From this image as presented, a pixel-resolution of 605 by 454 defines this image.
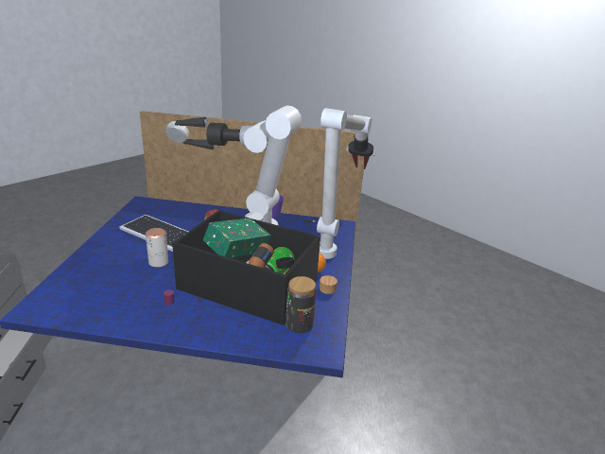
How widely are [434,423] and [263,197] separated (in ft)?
4.507

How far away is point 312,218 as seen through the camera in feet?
6.576

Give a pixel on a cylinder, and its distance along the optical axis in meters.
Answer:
(328,285), 1.523 meters

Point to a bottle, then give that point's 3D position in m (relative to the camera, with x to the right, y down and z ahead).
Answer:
[262,255], at (-0.119, 0.086, 1.407)

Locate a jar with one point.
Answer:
[301,305]

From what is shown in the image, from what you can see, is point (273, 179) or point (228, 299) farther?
point (273, 179)

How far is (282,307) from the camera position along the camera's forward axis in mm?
1362

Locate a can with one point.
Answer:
(157,247)

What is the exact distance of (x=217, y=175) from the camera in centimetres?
215.3

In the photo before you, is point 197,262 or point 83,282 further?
point 83,282

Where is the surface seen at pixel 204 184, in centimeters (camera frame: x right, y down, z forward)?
(-45.1, -19.4, 218.4)

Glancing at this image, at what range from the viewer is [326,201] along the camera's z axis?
1.616 m

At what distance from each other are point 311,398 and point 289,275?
1.212 meters

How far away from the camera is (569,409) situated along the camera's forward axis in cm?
235.7

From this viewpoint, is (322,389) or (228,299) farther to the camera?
(322,389)

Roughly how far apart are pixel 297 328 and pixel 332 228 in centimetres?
44.2

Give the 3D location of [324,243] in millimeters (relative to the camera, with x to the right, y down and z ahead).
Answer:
(80, 60, 1709)

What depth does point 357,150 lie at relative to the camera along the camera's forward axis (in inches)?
73.66

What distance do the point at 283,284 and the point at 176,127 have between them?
81.9 cm

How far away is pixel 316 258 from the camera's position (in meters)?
1.534

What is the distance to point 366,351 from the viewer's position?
263.2cm
